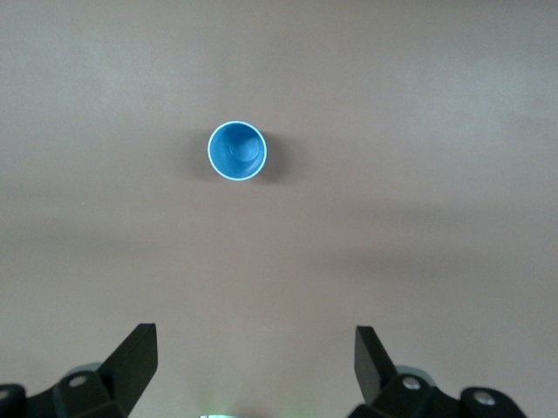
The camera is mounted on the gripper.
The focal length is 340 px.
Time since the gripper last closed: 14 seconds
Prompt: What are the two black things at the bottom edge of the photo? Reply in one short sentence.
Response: They are the fingers of the gripper.

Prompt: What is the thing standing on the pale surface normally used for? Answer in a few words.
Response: Holding drinks

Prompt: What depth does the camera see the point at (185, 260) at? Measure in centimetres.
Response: That's 59.2 cm.

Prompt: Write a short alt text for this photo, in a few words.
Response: Blue cup below an open robot gripper

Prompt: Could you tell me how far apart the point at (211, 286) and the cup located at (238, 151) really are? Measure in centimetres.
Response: They're about 24.5 cm apart.

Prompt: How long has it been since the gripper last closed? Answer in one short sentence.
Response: It has been 14 seconds since the gripper last closed.

